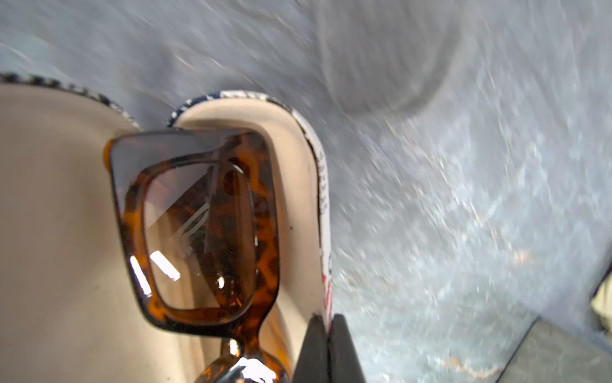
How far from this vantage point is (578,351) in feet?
0.586

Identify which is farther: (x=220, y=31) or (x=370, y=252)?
(x=370, y=252)

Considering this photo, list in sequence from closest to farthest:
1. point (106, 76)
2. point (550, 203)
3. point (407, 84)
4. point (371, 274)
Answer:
point (106, 76)
point (407, 84)
point (371, 274)
point (550, 203)

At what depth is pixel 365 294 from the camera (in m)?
0.148

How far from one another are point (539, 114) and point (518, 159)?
0.030m

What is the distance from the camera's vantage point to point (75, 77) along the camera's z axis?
0.292 feet

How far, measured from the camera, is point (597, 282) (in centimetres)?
23.0

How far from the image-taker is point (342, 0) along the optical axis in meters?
0.104

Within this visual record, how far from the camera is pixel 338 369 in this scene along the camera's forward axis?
0.060m

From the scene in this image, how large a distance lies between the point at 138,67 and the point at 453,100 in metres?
0.152

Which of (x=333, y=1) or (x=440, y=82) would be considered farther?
(x=440, y=82)

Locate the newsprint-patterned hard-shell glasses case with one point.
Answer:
(321,205)

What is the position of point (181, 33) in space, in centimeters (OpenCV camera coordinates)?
(-4.7, -5.6, 9.4)

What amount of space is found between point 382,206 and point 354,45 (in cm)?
7.9

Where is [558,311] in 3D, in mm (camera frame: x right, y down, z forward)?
(255, 113, 221)

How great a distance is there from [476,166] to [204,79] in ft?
0.530

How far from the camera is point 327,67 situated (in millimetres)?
109

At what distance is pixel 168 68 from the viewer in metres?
0.095
